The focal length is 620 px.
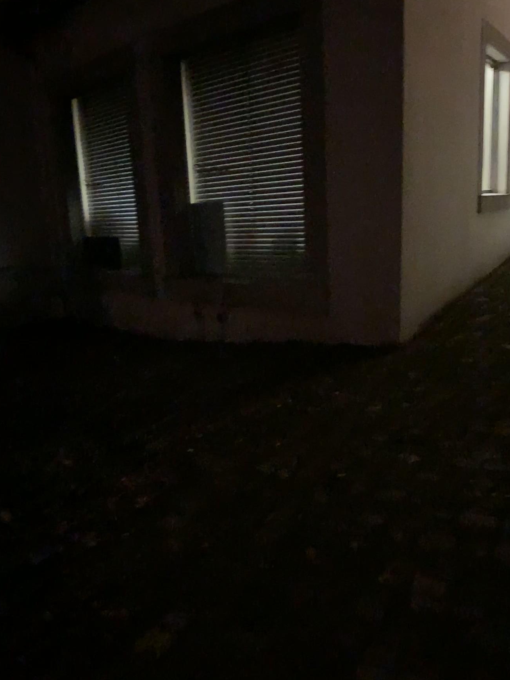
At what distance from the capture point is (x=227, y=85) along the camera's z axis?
469 centimetres

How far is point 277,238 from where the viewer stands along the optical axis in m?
4.59

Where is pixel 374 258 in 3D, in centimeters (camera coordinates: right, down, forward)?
(73, -50, 378)

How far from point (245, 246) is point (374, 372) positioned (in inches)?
75.0

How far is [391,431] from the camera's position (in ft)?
8.94

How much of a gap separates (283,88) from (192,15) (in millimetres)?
852

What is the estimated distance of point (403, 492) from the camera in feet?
7.30

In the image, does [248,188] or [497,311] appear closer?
[497,311]

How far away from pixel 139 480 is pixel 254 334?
6.84 feet

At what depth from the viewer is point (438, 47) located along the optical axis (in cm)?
404

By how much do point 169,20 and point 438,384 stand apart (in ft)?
11.0

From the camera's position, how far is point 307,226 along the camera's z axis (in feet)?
13.6

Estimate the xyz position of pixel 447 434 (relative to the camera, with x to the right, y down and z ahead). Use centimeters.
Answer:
(82, 40, 263)

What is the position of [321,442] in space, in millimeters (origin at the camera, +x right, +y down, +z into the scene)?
(292, 451, 2718)

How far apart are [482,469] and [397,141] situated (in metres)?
2.05

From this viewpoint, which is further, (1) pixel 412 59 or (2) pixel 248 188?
(2) pixel 248 188

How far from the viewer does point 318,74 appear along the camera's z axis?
3803mm

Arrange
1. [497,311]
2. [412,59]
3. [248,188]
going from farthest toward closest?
[248,188], [497,311], [412,59]

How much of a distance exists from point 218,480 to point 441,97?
310 cm

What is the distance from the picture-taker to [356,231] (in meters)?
3.85

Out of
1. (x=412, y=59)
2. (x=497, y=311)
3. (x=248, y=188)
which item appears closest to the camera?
(x=412, y=59)

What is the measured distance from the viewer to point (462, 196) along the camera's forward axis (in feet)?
15.4
